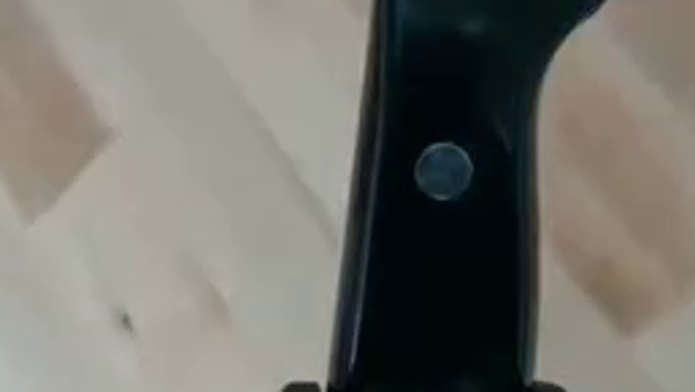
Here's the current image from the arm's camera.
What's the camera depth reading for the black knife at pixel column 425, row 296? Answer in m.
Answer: Its depth is about 0.091 m.
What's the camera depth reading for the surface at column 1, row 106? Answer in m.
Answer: Its depth is about 0.308 m.
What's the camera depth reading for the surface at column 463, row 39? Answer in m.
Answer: Its depth is about 0.088 m.
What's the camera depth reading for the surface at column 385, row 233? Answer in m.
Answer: Its depth is about 0.090 m.
